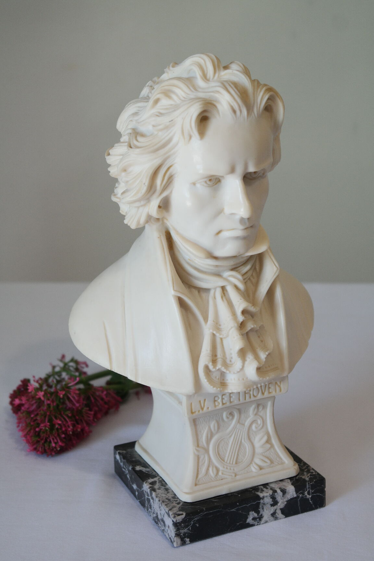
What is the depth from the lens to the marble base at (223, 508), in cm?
72.7
